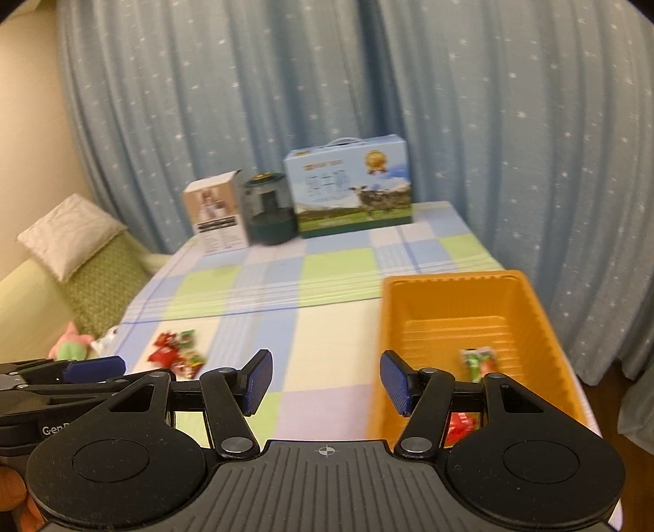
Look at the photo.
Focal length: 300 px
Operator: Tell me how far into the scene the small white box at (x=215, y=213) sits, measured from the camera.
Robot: About 28.6 inches
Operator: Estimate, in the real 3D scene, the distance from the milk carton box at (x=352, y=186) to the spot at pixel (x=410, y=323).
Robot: About 14.7 inches
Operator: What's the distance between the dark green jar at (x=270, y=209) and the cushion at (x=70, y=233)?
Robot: About 40.7 inches
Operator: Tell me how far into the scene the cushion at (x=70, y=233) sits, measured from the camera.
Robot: About 39.3 inches
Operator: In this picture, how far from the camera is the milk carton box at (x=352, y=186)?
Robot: About 27.0 inches
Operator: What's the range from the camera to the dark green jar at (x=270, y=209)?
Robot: About 28.5 inches
